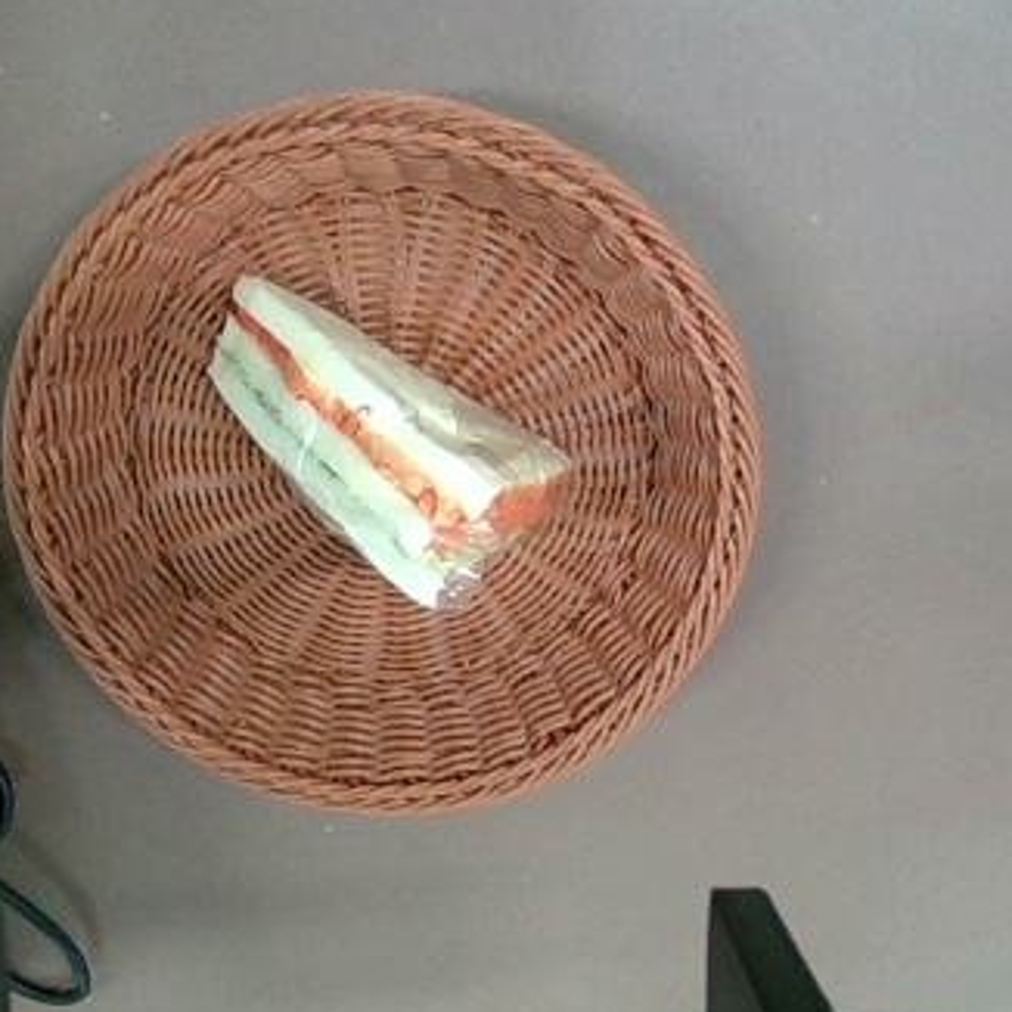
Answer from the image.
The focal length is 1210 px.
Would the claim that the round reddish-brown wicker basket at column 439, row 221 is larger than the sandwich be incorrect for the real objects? no
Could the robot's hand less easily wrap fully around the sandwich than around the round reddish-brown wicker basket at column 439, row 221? no
